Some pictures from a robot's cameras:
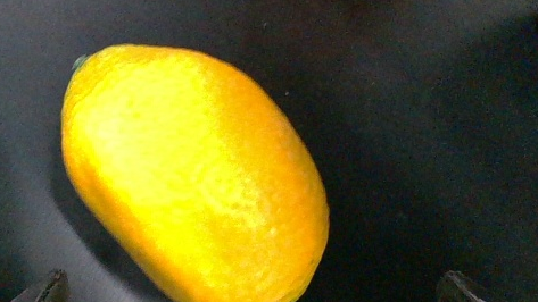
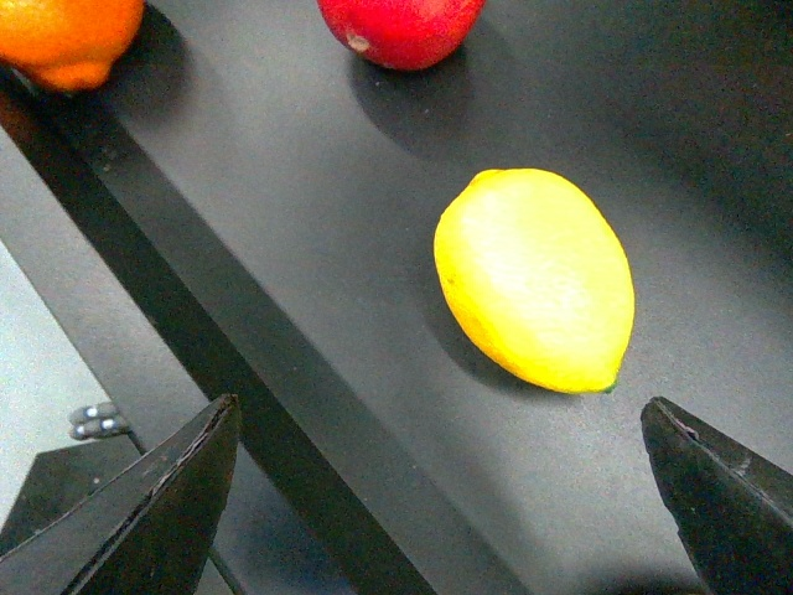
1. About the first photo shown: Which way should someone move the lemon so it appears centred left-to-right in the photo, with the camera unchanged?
Right
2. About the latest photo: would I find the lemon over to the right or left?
Right
